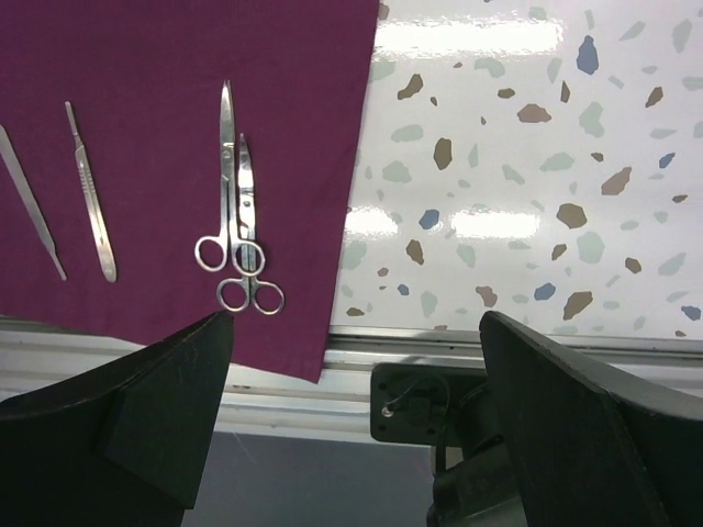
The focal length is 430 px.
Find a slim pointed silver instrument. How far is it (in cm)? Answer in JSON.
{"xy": [103, 247], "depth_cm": 33.7}
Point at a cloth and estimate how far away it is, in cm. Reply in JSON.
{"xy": [140, 68], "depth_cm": 29.2}
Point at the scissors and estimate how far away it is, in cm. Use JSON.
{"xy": [235, 240], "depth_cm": 32.2}
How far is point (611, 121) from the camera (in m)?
0.272
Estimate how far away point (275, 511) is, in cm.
41.0
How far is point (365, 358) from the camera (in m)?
0.346
